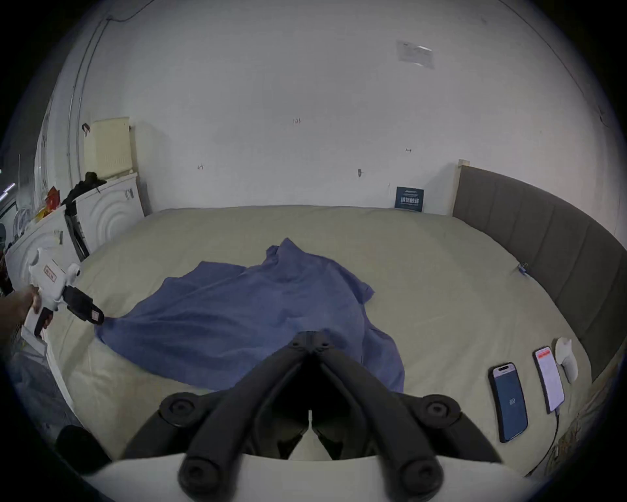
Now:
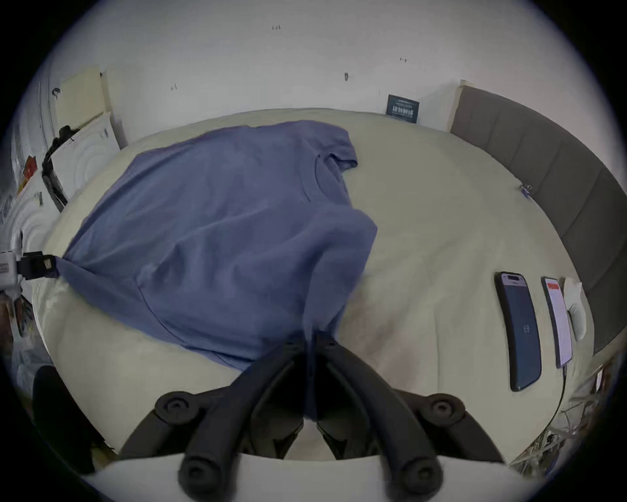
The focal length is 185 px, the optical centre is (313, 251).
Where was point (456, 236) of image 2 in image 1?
[459, 353]
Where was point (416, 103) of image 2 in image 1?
[421, 191]
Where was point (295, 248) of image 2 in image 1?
hidden
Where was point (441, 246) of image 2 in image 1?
[448, 365]
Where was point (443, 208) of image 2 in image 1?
[452, 329]
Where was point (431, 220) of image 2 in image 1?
[442, 344]
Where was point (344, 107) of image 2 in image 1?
[357, 203]
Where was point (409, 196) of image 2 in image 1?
[427, 326]
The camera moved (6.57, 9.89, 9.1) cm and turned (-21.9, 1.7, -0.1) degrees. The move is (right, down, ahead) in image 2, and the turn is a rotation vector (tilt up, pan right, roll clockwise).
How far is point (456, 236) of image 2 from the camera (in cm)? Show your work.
Same point in image 1: (459, 353)
Lens distortion: too large to triangulate
Depth by eye ~ 19.0 cm
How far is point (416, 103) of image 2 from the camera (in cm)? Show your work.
Same point in image 1: (421, 191)
Lens distortion: too large to triangulate
Depth by eye ~ 66.2 cm
